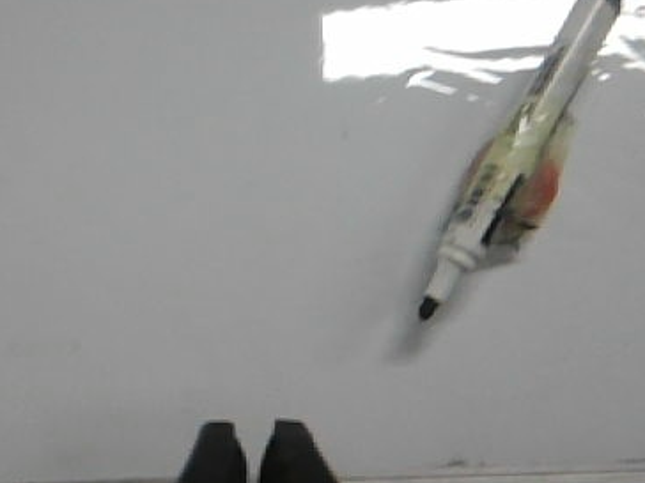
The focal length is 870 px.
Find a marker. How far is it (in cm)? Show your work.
Position in the image: (509, 184)
Edges: (431, 316), (621, 0)
Apparent span = sqrt((621 - 431)^2 + (316 - 0)^2) = 369 px
Real span ≈ 12.9 cm
Distance = focal length * real span / apparent span = 870 * 12.9 / 369 = 30.4 cm
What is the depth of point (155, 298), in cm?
30.5
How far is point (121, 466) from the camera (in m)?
0.29
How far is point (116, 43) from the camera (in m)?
0.33
